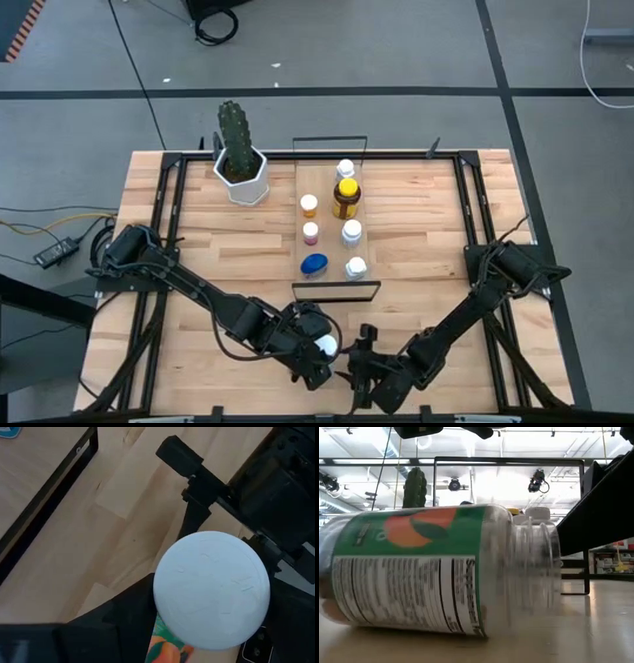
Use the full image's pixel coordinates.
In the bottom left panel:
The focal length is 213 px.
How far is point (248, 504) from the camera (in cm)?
13.2
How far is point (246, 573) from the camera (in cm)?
8.8
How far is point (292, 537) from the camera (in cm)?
13.3
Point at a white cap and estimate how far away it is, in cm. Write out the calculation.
Position in the image: (211, 590)
Edge pixels: (211, 531), (211, 649)
Apparent span = 649 - 531 = 118 px
True span: about 4.9 cm
Distance from the camera = focal length * true span / apparent span = 213 * 4.9 / 118 = 8.8 cm
